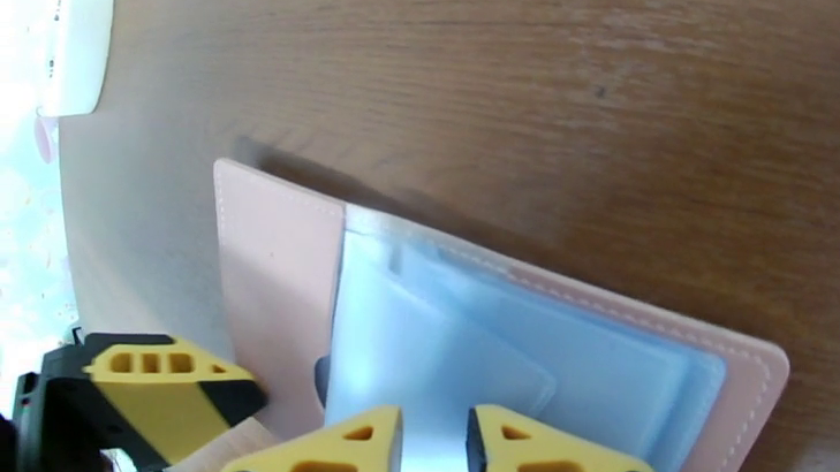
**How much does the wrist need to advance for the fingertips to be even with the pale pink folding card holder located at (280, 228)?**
2 inches more.

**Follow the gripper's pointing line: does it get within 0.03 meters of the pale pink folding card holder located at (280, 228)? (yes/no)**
No

